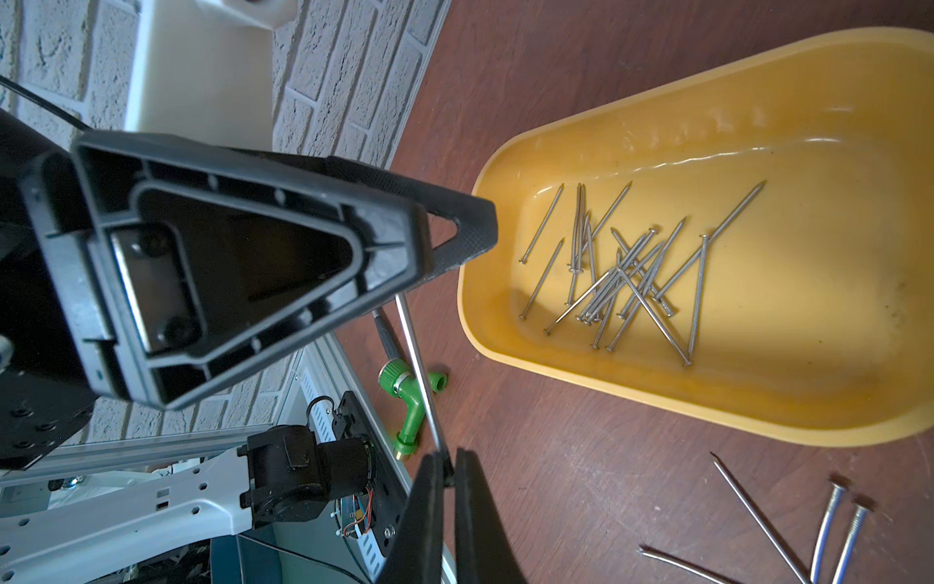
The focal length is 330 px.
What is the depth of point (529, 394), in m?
0.290
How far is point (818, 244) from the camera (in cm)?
17.6
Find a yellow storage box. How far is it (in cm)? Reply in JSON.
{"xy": [787, 384], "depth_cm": 17.8}
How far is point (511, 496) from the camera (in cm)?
29.0
